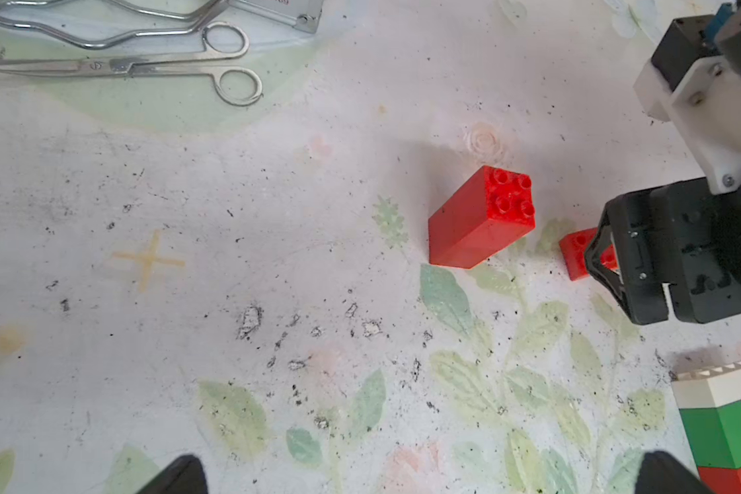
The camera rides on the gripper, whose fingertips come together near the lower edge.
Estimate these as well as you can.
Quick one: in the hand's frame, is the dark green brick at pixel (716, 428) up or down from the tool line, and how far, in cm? 18.0 down
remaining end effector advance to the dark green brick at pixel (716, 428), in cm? 16.6
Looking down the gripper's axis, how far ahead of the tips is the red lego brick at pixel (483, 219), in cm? 15.7
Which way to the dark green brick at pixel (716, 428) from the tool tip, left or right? right
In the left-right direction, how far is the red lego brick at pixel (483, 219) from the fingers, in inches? 1.2 right
